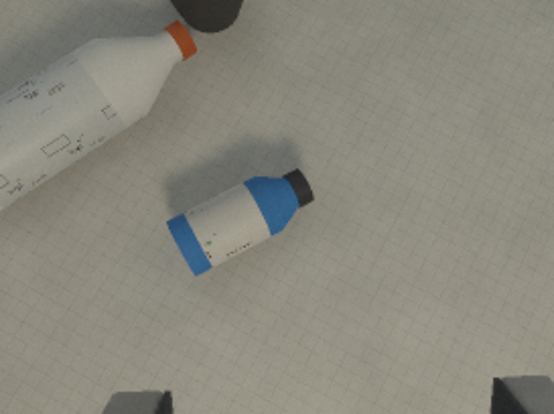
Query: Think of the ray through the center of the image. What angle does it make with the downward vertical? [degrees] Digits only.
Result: 16
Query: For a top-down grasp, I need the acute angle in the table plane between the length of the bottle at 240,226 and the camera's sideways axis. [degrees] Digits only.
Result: 29
